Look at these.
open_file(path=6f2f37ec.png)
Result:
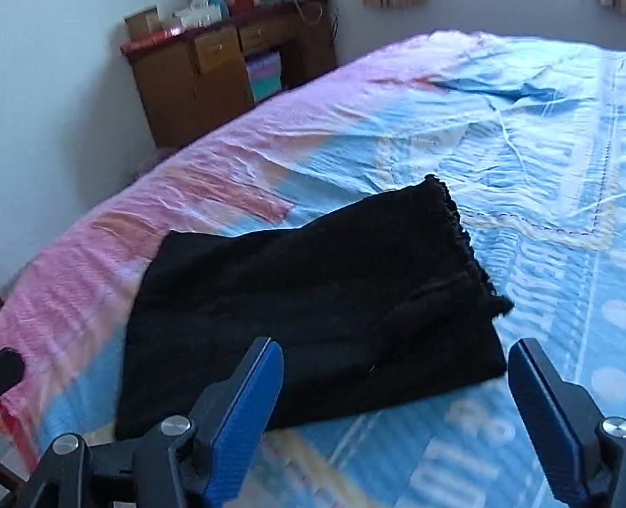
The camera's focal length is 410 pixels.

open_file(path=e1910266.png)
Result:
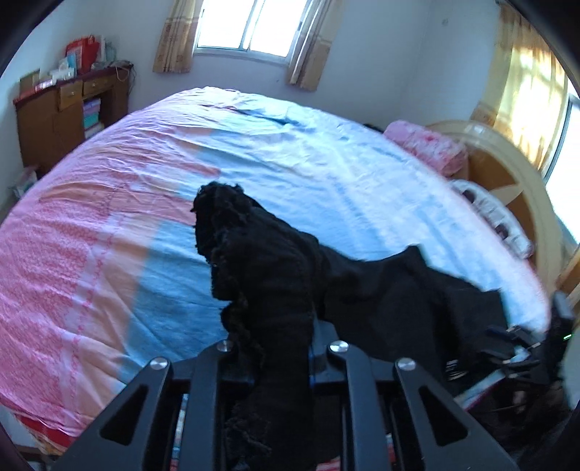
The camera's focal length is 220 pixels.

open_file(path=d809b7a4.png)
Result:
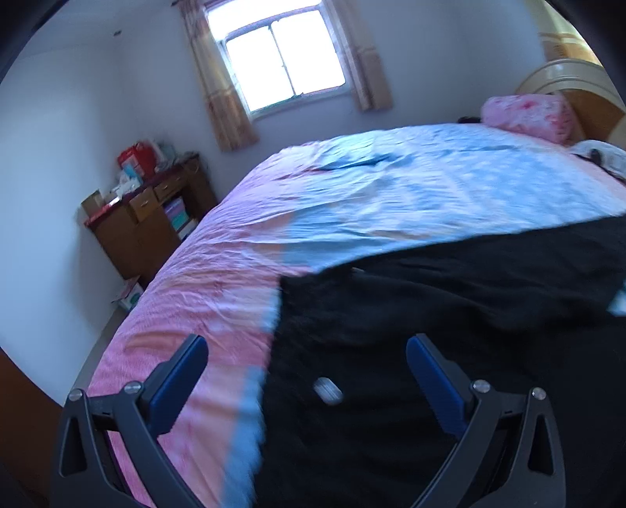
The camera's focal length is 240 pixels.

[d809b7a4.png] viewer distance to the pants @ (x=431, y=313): 19 centimetres
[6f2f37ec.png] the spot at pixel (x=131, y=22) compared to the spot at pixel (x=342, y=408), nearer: The spot at pixel (x=342, y=408)
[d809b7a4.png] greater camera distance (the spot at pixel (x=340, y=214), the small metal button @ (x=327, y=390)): The spot at pixel (x=340, y=214)
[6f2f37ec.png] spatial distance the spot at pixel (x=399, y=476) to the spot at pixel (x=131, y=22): 229 centimetres
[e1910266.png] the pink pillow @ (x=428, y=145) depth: 108 centimetres
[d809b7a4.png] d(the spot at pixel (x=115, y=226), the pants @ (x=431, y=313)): 183 centimetres
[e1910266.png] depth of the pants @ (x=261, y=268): 9 centimetres
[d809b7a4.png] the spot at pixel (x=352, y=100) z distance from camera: 170 centimetres
